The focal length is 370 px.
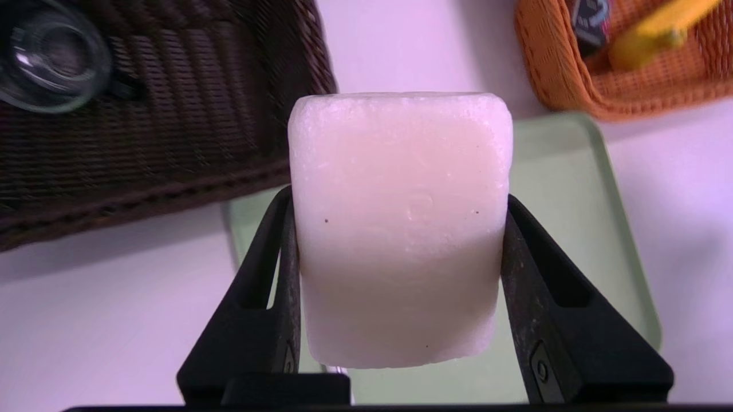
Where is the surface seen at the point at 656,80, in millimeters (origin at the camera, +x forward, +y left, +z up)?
(422, -336, 148)

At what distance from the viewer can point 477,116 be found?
0.102 m

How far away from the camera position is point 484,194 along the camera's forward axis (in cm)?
10.8

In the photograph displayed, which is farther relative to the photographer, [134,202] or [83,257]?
[83,257]

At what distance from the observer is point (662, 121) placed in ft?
1.395

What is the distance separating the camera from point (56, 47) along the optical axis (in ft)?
0.859

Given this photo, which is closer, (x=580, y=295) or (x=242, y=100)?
(x=580, y=295)

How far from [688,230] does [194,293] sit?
1.690 feet

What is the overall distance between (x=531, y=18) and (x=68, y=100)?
1.319ft

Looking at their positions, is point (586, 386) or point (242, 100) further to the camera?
point (242, 100)

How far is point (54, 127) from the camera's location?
288 mm

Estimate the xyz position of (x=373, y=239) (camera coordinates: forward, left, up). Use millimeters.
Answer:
(111, -2, -9)

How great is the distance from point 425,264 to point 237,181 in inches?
6.28

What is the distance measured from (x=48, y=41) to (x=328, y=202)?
288 mm

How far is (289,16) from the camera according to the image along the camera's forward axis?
259 millimetres

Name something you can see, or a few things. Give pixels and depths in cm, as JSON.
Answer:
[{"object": "soap", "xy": [401, 229], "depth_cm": 11.0}]

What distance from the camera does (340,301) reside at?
0.383ft

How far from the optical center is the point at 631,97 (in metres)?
0.363
